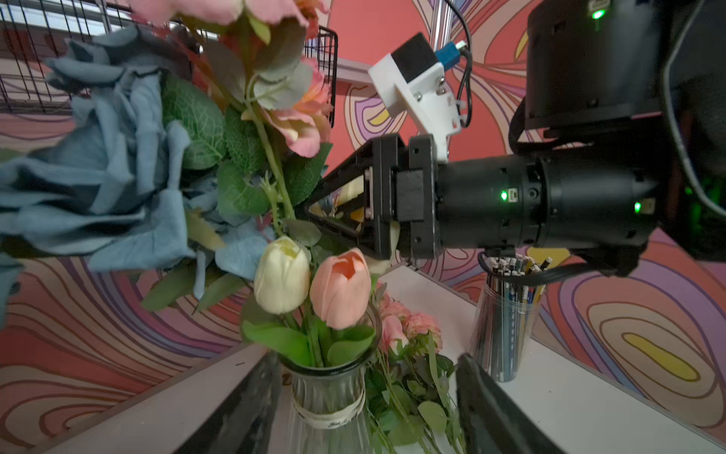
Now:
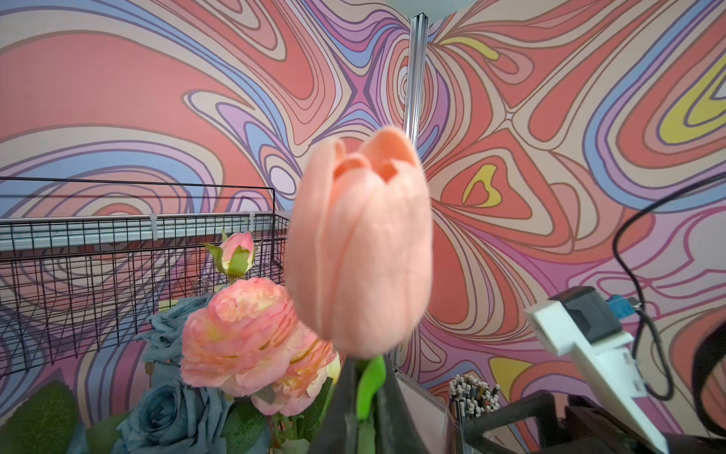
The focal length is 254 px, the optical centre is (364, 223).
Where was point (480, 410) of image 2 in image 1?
[529, 281]
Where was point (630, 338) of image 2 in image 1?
moved
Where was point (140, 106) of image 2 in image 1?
out of view
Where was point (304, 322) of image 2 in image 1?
moved
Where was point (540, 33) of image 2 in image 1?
out of view
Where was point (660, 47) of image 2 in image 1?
out of view
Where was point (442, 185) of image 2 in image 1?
[489, 38]
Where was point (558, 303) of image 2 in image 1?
moved
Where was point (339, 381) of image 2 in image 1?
on the gripper
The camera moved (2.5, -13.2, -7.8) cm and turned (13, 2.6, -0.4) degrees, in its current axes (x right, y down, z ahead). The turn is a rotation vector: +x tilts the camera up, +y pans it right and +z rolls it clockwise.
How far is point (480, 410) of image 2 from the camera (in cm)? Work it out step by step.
Same point in image 1: (529, 281)
Lens distortion: small, but non-square pixels can throw off triangulation
Depth by eye ≈ 42.1 cm
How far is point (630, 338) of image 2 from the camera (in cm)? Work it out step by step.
Same point in image 1: it moved, so can't triangulate
Depth by eye ≈ 17.5 cm
